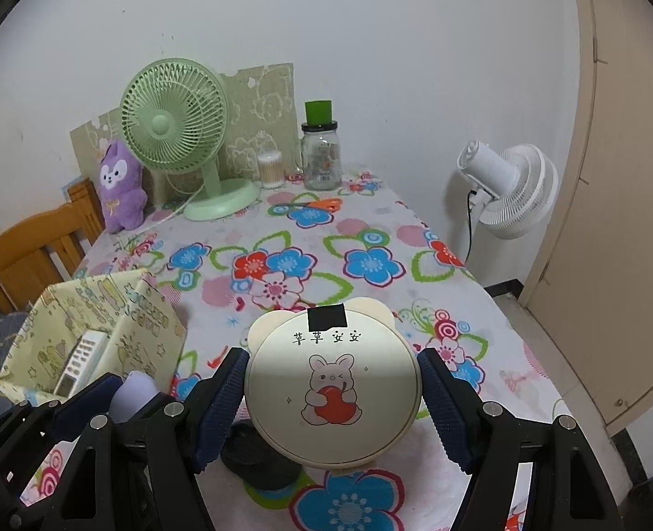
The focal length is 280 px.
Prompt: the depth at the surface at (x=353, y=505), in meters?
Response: 0.148m

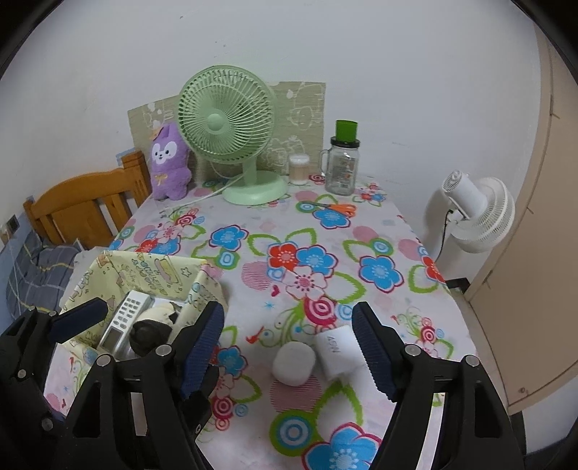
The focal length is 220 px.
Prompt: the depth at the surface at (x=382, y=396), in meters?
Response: 0.199m

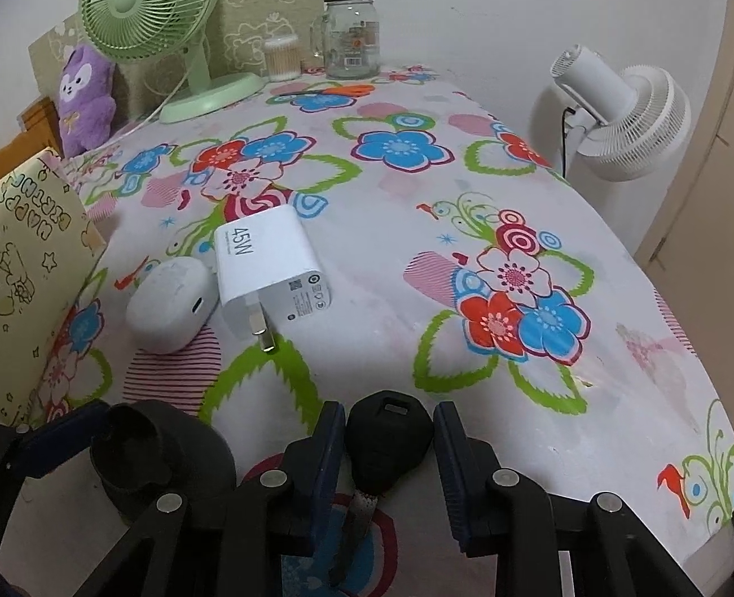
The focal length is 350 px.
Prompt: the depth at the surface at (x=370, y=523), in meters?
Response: 0.099m

